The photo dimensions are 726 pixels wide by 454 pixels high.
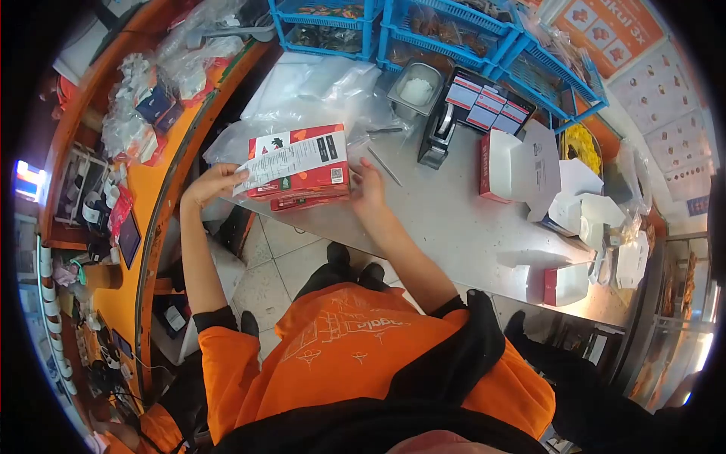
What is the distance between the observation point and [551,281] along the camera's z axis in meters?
0.498

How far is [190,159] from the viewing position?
22.54 inches

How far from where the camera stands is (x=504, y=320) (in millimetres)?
1322

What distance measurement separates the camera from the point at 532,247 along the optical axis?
1.812ft

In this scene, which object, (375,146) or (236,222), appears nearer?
(375,146)

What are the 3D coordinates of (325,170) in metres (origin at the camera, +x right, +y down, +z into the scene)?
(-0.072, -0.090, 0.357)

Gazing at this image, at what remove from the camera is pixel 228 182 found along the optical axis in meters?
0.336

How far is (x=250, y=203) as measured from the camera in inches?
20.62

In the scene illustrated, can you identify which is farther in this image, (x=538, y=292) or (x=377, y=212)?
(x=538, y=292)

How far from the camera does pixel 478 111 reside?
52.0 centimetres

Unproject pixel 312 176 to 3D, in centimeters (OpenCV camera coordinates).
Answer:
(-9.2, -8.1, 35.3)

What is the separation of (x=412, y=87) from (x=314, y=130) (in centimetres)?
35.2

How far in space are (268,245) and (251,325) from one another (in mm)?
514

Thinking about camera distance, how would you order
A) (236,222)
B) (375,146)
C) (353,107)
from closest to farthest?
(353,107) < (375,146) < (236,222)

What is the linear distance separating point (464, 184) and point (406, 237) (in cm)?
29.1

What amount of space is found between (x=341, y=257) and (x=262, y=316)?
0.634m

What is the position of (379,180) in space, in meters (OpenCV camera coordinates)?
(0.013, -0.079, 0.386)

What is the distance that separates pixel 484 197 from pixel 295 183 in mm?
460

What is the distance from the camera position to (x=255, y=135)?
463 millimetres

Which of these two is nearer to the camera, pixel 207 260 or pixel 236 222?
pixel 207 260

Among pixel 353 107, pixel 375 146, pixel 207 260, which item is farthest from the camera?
pixel 375 146

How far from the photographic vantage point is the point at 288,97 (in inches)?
20.19

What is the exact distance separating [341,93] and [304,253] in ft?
3.208
